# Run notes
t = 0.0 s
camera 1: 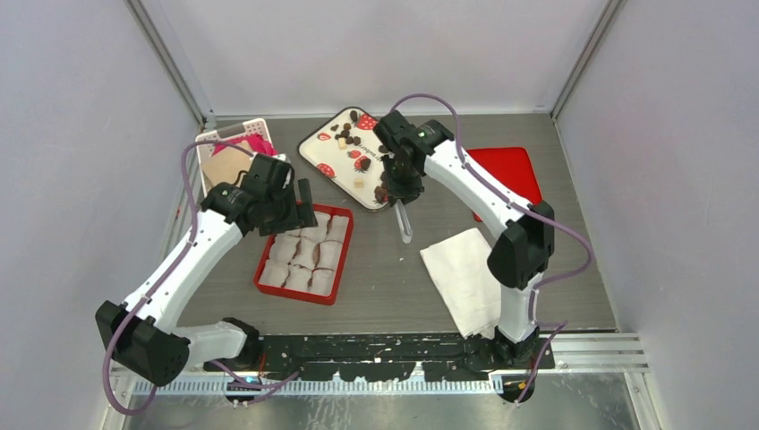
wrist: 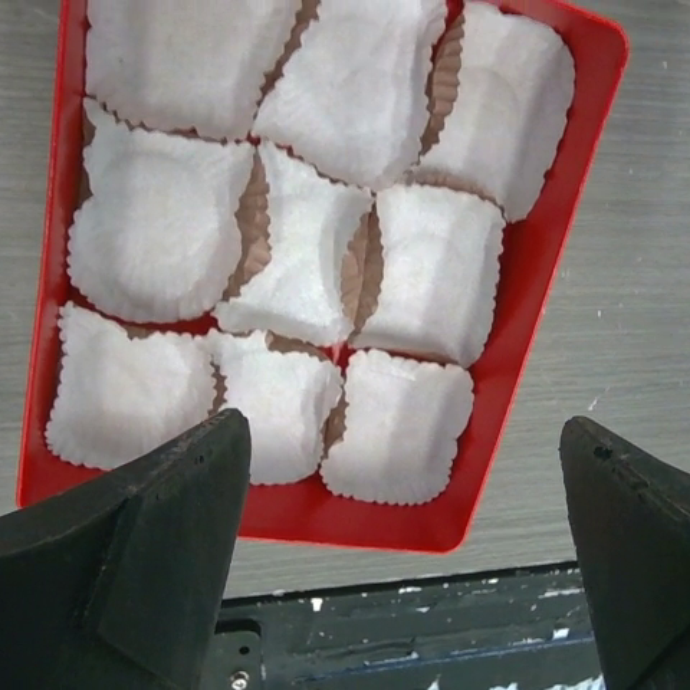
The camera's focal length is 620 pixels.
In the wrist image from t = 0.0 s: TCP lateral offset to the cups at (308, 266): Left: 1.8in
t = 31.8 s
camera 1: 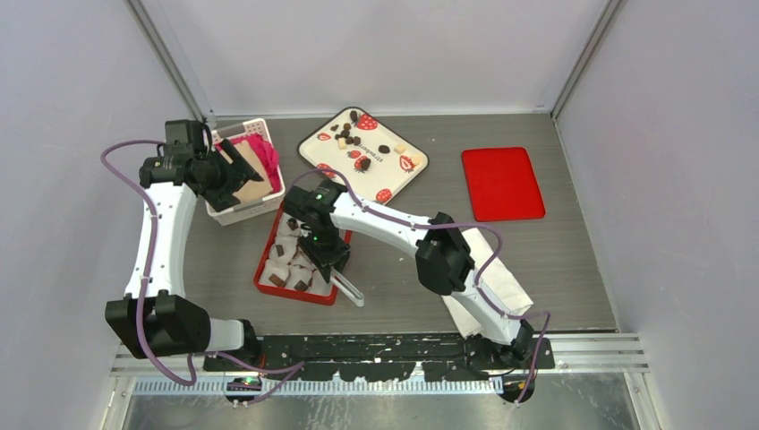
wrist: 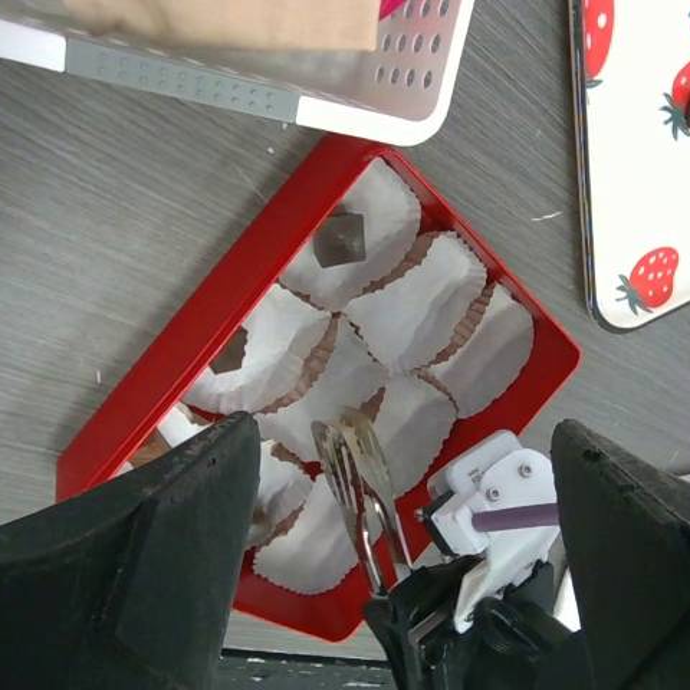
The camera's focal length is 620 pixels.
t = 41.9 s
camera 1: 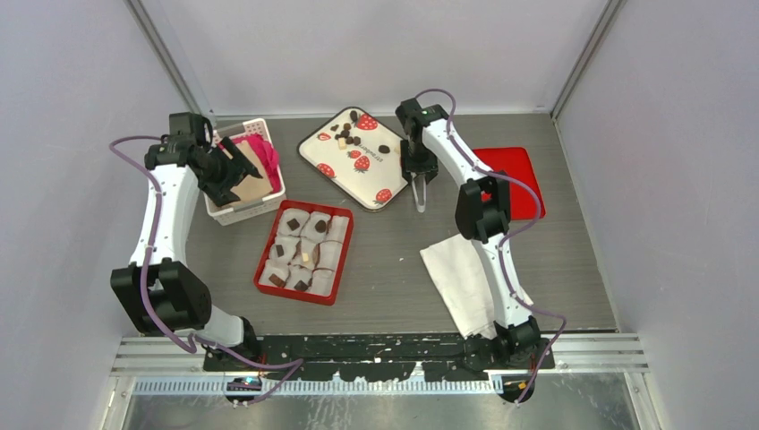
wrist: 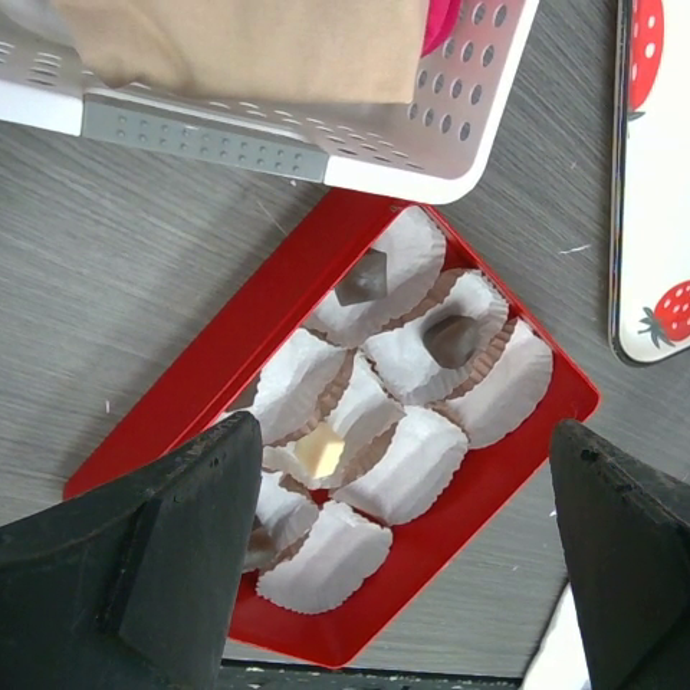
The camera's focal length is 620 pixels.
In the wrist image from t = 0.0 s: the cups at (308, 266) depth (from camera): 11.3in
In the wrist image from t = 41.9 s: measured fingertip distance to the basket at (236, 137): 4.7in
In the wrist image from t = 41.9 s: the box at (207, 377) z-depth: 11.5in
